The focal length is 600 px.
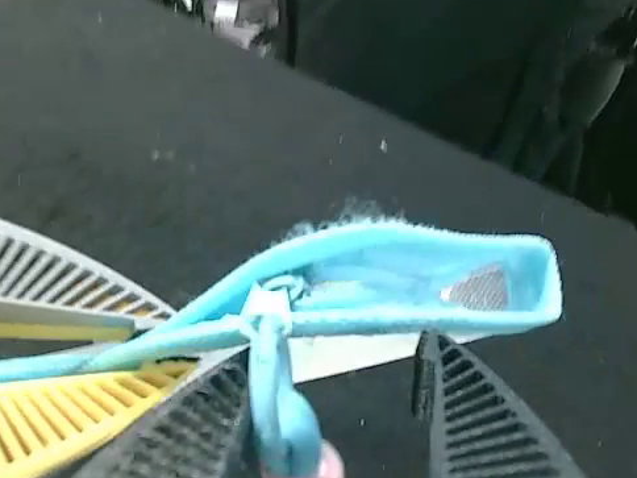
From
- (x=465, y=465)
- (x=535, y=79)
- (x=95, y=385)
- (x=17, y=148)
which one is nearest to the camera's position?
(x=465, y=465)

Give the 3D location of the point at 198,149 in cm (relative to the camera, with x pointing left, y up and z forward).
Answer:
(9.0, 6.7, 45.0)

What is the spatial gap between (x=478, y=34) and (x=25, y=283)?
606 millimetres

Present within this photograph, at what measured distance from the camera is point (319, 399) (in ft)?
1.02

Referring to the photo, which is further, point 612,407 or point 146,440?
point 612,407

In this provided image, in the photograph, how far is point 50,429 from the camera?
0.13m

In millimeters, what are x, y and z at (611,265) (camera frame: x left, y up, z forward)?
(-198, -18, 403)

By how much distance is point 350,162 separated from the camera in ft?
1.50

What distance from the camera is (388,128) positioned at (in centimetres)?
49.1

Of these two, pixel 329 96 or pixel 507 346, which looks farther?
pixel 329 96

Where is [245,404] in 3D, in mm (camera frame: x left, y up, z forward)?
(13, -30, 110)

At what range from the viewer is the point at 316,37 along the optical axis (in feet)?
2.48

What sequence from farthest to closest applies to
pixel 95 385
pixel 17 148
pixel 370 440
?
pixel 17 148 → pixel 370 440 → pixel 95 385

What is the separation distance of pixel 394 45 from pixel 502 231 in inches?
14.46

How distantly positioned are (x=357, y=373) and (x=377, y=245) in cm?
18.4

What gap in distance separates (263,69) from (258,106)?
59mm

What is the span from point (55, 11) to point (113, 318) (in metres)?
0.52

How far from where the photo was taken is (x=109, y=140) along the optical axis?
0.45m

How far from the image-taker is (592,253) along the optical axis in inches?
16.13

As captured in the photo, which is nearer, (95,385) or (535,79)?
(95,385)

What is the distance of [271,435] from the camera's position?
109 millimetres

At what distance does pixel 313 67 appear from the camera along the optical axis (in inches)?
30.48

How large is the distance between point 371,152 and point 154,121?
17.1 cm
